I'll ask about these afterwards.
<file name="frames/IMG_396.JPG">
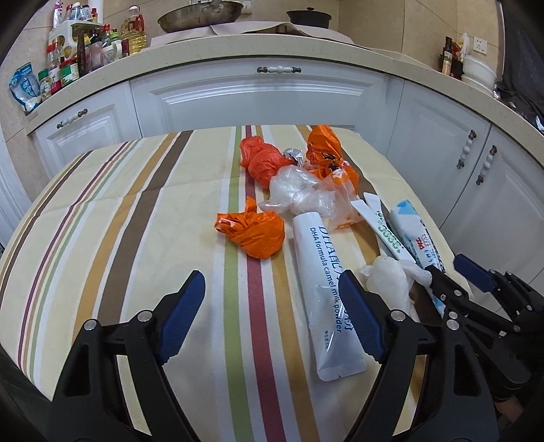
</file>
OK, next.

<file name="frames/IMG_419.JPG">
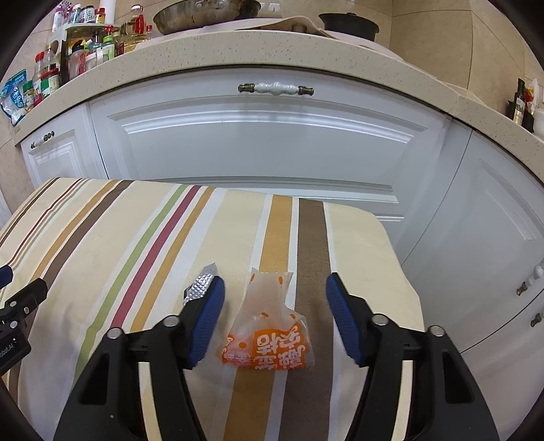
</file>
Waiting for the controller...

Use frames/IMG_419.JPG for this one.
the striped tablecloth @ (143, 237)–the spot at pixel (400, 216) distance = 23.7 in
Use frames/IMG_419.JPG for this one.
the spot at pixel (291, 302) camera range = 6.0 in
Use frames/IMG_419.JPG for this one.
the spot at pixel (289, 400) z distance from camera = 3.8 in
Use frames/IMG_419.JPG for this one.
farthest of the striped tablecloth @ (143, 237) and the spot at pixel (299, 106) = The spot at pixel (299, 106)
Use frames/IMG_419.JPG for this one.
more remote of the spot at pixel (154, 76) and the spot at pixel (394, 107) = The spot at pixel (394, 107)
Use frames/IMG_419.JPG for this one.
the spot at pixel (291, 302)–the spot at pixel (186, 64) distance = 14.1 in
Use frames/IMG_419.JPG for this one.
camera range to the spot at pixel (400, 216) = 20.5 in
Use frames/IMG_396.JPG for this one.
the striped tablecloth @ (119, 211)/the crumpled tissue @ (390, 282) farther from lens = The striped tablecloth
